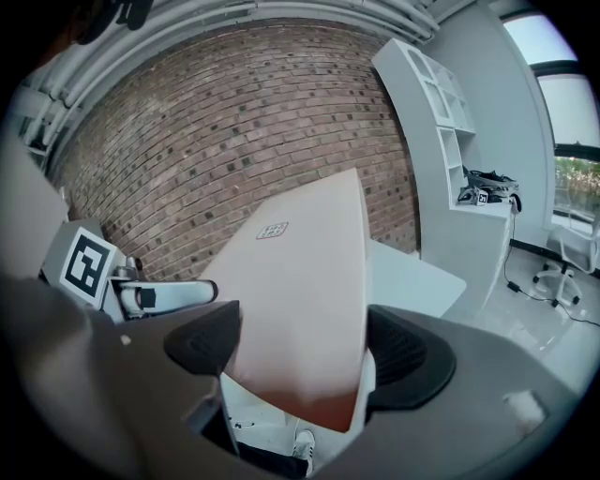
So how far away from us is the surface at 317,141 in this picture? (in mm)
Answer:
664 mm
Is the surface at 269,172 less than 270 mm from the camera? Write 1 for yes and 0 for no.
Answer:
0
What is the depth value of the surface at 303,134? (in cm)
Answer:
64 cm
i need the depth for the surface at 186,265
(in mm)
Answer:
654 mm
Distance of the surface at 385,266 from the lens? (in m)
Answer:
0.47 m
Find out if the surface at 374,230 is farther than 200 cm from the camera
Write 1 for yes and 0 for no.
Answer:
0
